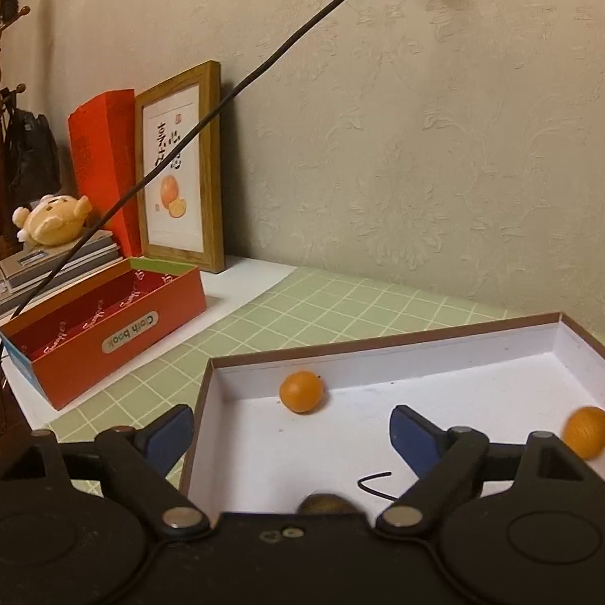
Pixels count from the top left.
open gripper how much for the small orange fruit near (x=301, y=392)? around 31 millimeters
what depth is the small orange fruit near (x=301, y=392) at around 268 millimeters
